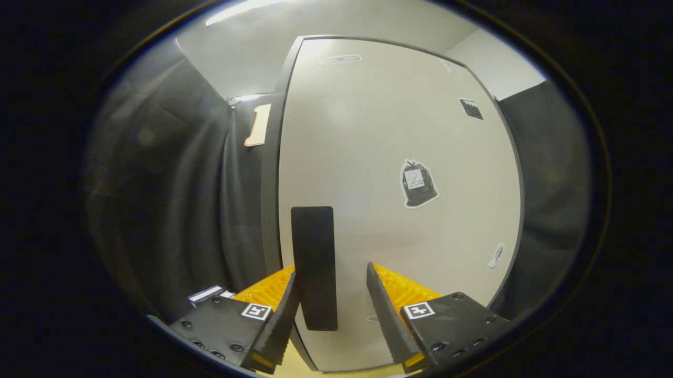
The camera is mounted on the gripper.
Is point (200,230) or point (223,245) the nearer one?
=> point (200,230)
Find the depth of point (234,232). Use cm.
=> approx. 64.5 cm
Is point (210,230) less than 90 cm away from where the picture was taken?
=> yes
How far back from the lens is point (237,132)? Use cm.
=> approx. 70.8 cm
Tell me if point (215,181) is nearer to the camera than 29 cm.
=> no
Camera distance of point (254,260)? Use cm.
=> approx. 64.2 cm
